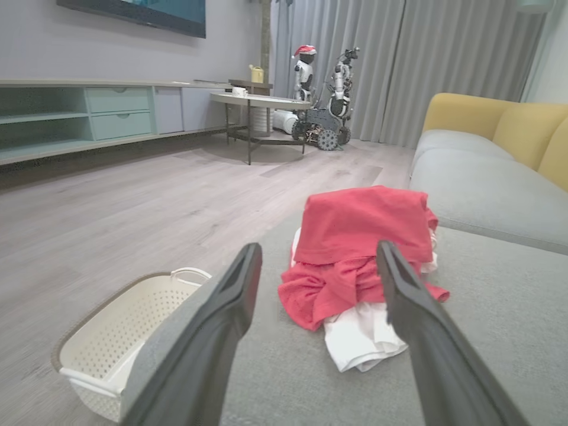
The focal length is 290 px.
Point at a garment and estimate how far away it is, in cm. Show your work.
Location: (357, 216)
Edges: (331, 192), (376, 302)
Apparent size = √((376 − 331)² + (302 − 192)²) = 119 px
Actual size ≈ 12.4 cm
Depth = focal length × actual size ÷ apparent size = 290 × 12.4 ÷ 119 = 30.2 cm
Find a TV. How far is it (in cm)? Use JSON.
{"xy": [176, 15], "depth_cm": 216.1}
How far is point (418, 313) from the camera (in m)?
0.075
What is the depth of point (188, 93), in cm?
211.8
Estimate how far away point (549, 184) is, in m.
1.098
